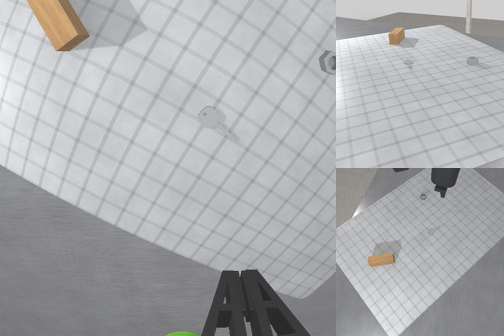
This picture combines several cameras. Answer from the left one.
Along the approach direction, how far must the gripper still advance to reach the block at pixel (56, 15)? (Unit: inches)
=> 7.0
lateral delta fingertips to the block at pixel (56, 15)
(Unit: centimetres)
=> left: 15.2
